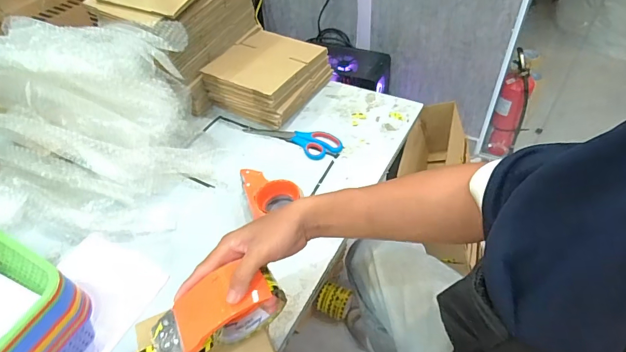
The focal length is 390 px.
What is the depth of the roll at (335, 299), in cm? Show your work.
Opposite edges: (341, 285), (327, 318)
Physical span across the line of sight: about 12.0 cm
Span in the image = sqrt((341 - 327)^2 + (318 - 285)^2) = 36 px
Distance from the camera = focal length * physical span / span in the image = 390 * 12.0 / 36 = 130.0 cm
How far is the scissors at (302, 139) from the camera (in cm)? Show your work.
Opposite edges: (244, 130), (334, 136)
Physical span across the line of sight: about 20.2 cm
Span in the image = sqrt((334 - 244)^2 + (136 - 130)^2) = 90 px
Distance from the camera = focal length * physical span / span in the image = 390 * 20.2 / 90 = 87.5 cm
